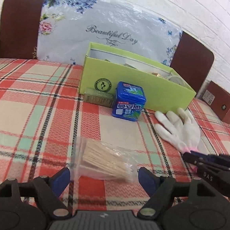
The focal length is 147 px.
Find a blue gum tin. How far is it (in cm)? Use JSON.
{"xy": [130, 101], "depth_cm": 25.5}
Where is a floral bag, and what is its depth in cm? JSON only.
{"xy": [106, 33], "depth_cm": 38.7}
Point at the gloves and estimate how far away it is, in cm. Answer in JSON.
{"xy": [179, 126], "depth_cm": 29.5}
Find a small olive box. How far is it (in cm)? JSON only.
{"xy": [99, 97], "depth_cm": 28.5}
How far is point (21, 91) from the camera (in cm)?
26.4
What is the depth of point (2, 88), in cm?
25.3
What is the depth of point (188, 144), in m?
0.265
